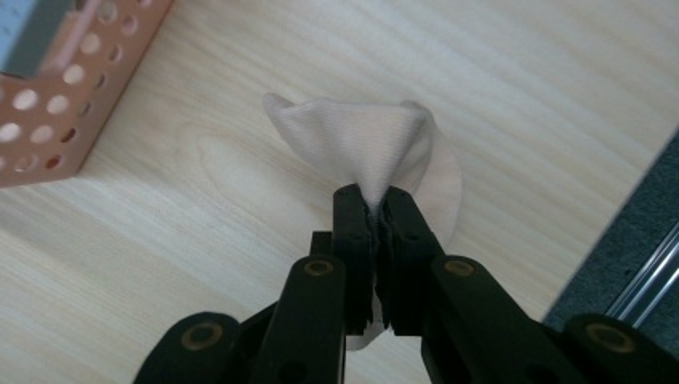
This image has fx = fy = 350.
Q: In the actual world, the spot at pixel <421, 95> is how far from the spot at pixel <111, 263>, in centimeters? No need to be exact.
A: About 20 cm, straight-line.
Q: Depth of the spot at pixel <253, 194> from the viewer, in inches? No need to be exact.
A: Estimated at 7 in.
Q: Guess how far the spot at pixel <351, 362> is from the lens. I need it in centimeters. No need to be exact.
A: Approximately 20 cm.
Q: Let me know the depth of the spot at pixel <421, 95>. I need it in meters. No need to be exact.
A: 0.18 m.
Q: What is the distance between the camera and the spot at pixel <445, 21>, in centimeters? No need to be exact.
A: That's 18 cm.
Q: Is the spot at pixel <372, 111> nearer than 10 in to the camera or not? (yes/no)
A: yes
